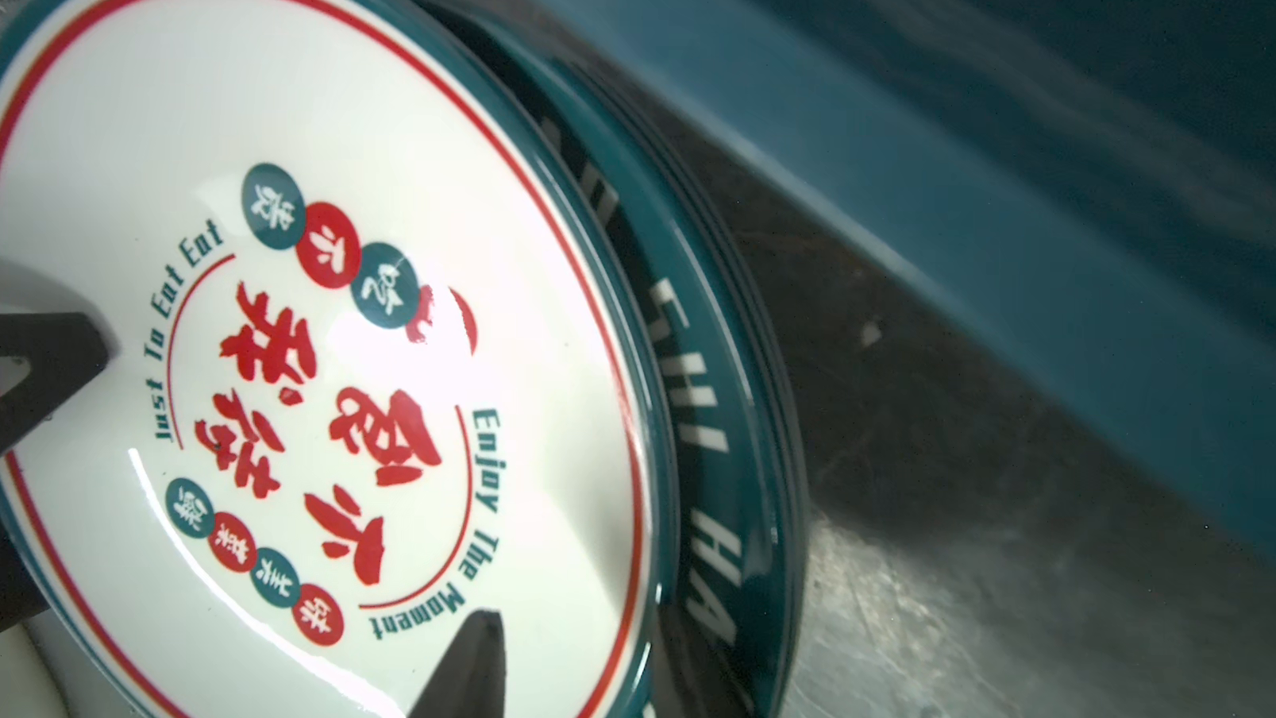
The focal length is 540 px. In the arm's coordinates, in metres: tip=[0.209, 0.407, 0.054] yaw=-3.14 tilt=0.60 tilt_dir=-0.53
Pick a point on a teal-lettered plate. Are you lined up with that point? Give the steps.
Teal-lettered plate: pixel (738, 445)
Spot straight below the gripper: (600, 591)
Gap right in the picture ~ 0.025 m
Gap up in the picture ~ 0.035 m
Picture right, in the arm's axes = (cos(yaw), sin(yaw)) = (cos(-3.14), sin(-3.14)) = (-1.000, -0.002)
Picture up, in the arm's axes = (-sin(yaw), cos(yaw)) = (0.002, -1.000)
Move = gap right * picture right + gap up * picture up = 0.025 * (-1.000, -0.002) + 0.035 * (0.002, -1.000) = (-0.025, -0.035) m
Target = tip + move = (0.209, 0.407) + (-0.025, -0.035) = (0.184, 0.372) m
Distance to move = sqrt((-0.025)**2 + (-0.035)**2) = 0.043 m
Lined up (within 0.02 m)? 0.043 >= 0.02, so no
